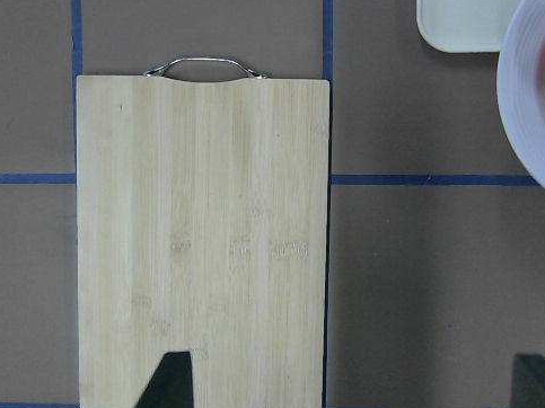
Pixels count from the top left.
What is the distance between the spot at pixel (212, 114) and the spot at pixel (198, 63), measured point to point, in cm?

5.2 cm.

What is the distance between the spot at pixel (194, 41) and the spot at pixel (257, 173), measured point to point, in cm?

14.1 cm.

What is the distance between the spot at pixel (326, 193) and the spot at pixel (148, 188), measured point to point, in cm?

17.2 cm.

